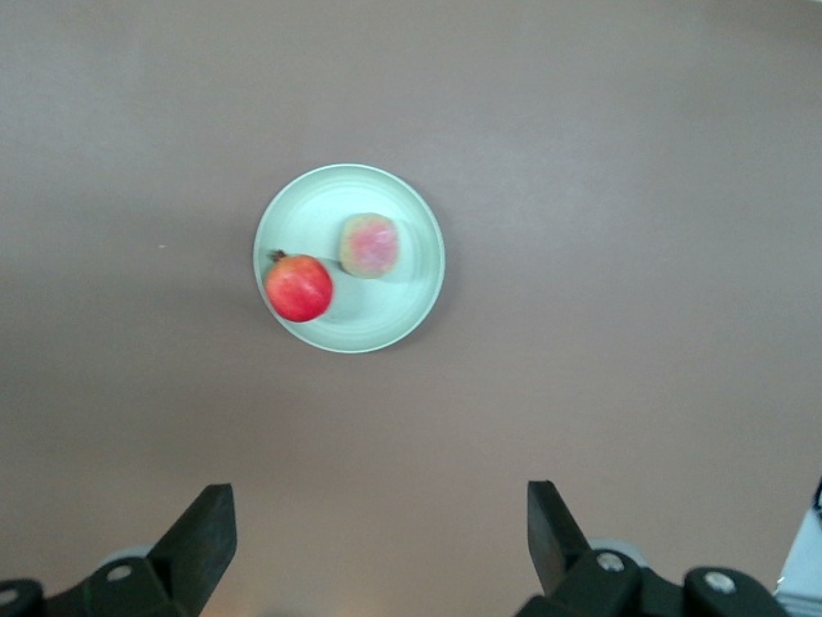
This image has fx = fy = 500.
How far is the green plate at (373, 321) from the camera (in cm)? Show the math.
True size ~ 23.1 cm
Edge pixels: (253, 258), (445, 258)
Size in pixels = 445 - 253 = 192 px
Depth = focal length * true size / size in pixels = 500 * 23.1 / 192 = 60.2 cm
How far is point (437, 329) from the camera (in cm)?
63.2
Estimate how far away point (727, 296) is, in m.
0.622
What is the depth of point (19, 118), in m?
0.583
